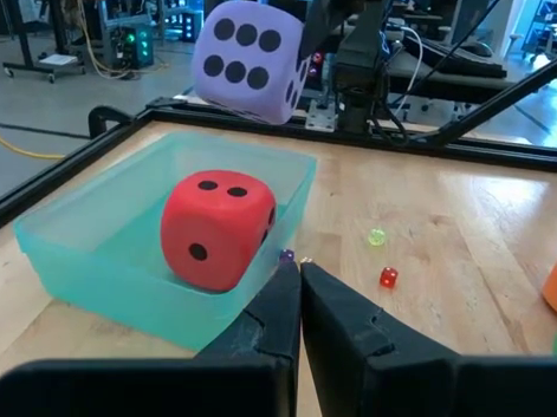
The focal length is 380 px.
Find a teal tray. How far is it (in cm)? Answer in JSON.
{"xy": [86, 235], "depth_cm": 37.5}
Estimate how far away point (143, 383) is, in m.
0.036
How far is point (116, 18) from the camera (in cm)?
465.1
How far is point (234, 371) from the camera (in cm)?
3.5
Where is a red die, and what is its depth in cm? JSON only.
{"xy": [218, 216], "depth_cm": 29.5}
